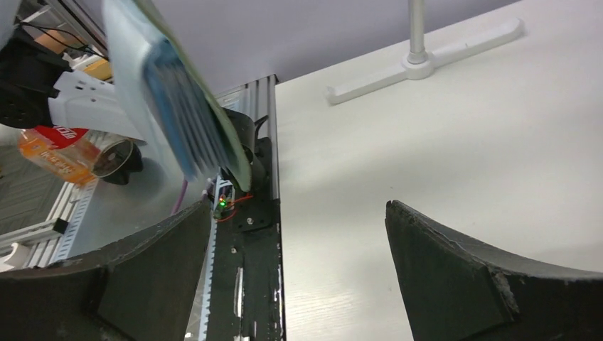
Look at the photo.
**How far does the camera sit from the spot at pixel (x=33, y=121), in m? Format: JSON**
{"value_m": 0.365}

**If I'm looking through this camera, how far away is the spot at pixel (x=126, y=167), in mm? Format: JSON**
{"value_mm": 662}

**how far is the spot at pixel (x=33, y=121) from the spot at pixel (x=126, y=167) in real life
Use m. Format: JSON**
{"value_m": 0.307}

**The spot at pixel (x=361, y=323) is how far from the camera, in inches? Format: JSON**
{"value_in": 14.8}

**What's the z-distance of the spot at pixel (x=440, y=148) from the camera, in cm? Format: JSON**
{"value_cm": 47.8}

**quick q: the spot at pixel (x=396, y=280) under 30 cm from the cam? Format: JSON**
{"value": false}

